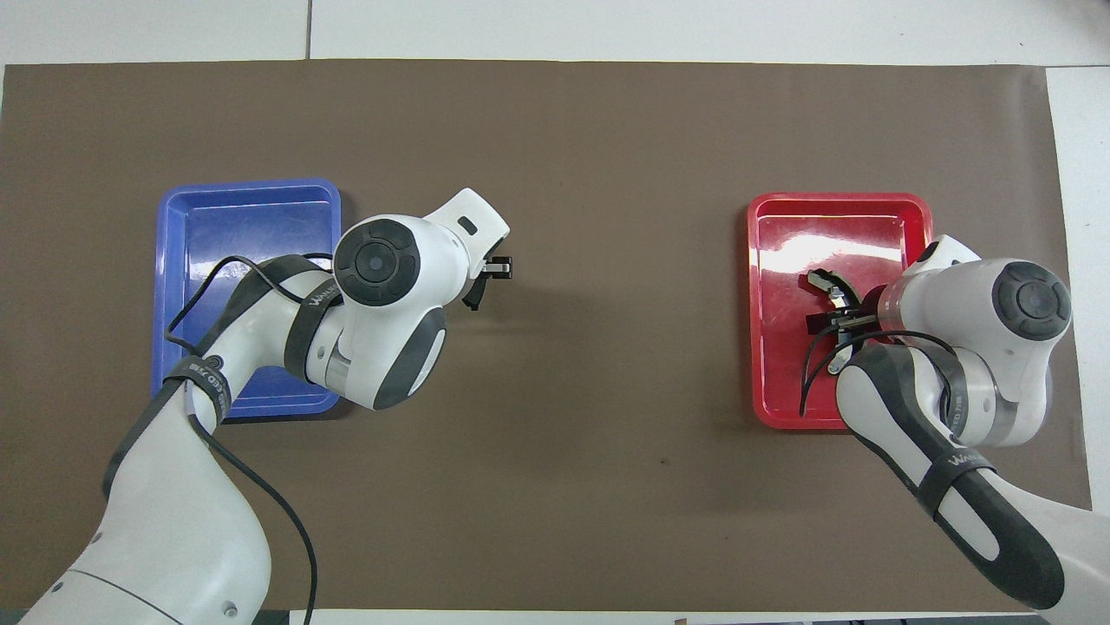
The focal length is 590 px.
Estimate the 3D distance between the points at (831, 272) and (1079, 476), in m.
0.449
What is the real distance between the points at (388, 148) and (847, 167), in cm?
68.5
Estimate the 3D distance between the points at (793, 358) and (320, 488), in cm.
69.2
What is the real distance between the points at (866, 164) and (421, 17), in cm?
70.9
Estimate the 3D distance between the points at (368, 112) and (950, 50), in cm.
89.2
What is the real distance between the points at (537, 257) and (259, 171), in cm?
43.2
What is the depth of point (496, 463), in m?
0.837
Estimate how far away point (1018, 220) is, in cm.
87.7
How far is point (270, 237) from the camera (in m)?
0.871
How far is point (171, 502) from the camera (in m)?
0.376
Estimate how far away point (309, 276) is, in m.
0.529
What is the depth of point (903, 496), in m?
0.828
